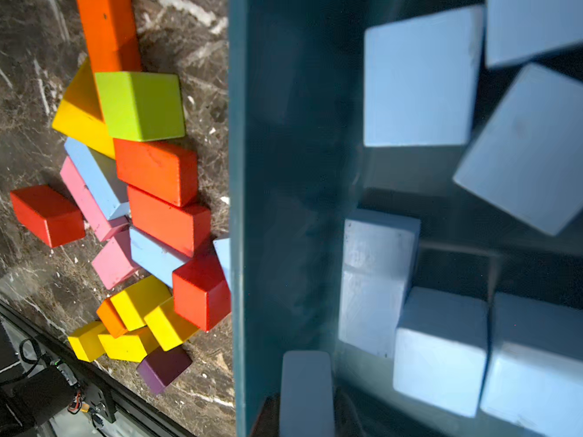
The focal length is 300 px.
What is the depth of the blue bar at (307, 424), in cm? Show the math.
Actual size ~ 1.3 cm
Edges: (278, 424), (334, 424)
Apparent size = 334 - 278 = 56 px
Distance = focal length * actual size / apparent size = 300 * 1.3 / 56 = 7.0 cm
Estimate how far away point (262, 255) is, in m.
0.10
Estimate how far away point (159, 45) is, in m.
0.16
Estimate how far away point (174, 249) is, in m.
0.20
